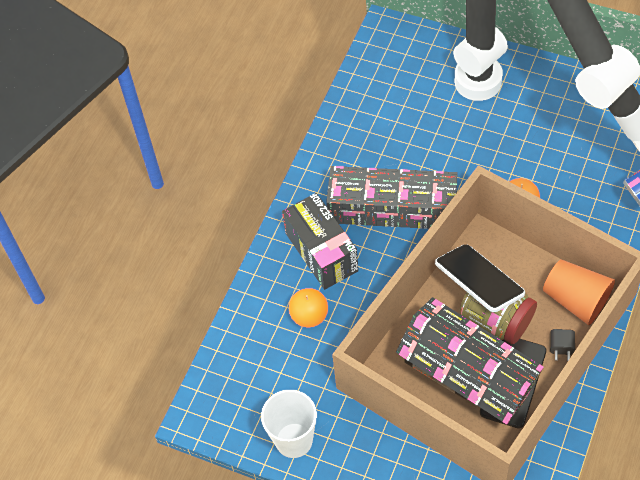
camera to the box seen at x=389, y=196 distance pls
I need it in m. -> About 2.04 m from the camera.
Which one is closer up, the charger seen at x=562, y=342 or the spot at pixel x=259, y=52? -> The charger seen at x=562, y=342 is closer.
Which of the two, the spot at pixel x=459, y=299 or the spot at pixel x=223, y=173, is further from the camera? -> The spot at pixel x=223, y=173.
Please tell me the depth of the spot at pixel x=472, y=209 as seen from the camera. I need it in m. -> 2.05 m or so.
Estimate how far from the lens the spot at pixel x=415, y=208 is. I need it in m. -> It's about 2.03 m away.
